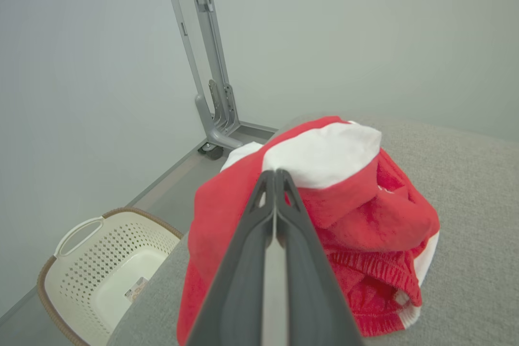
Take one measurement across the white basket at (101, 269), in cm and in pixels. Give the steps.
Actual span ≈ 19.6 cm
Opposite edges: (60, 240), (129, 289)
Apparent span = √((129 − 60)² + (289 − 240)²) = 85 px
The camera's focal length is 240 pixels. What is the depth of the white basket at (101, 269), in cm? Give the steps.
Distance from the camera = focal length × actual span / apparent span = 240 × 19.6 / 85 = 55.3 cm
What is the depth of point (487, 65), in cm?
50.2
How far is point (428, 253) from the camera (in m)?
0.208
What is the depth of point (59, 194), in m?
0.497
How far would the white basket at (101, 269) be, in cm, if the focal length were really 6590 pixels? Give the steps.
Distance from the camera = focal length × actual span / apparent span = 6590 × 19.6 / 85 = 1519.6 cm
